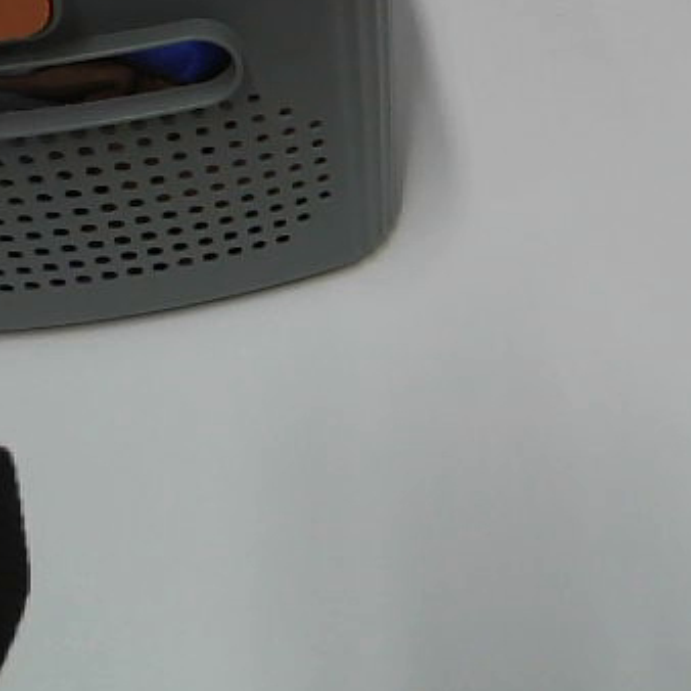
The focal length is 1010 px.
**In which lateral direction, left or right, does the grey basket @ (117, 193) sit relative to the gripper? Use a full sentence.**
The side of the gripper that the grey basket @ (117, 193) is on is the left.

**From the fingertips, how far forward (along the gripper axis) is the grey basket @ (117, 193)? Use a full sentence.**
The forward offset of the grey basket @ (117, 193) from the gripper's fingertips along the gripper's pointing direction is 26.1cm.

